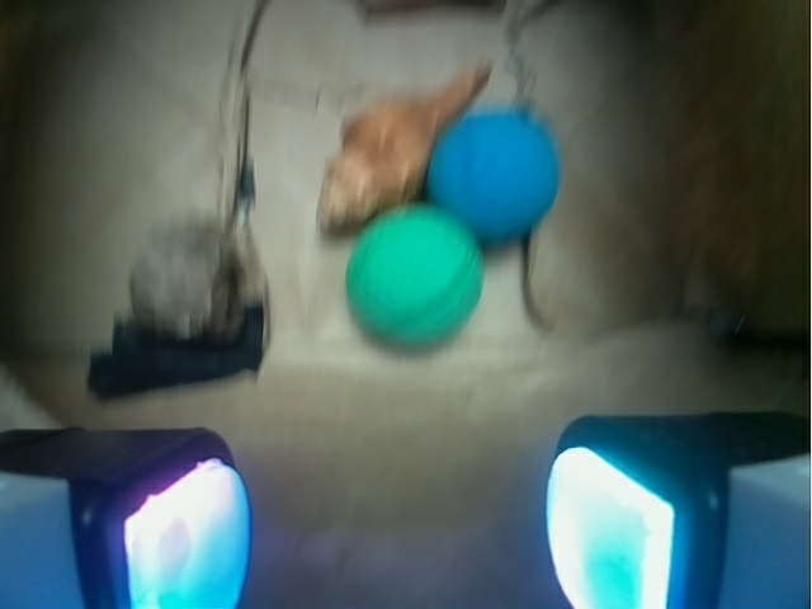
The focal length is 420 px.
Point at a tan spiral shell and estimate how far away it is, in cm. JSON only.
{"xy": [387, 151], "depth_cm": 11.9}
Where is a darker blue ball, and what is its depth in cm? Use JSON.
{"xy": [494, 171], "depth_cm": 11.5}
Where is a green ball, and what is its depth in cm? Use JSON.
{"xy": [412, 278], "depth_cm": 11.0}
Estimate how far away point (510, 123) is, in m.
0.117
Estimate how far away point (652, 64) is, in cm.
14.9
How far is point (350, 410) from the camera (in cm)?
13.3
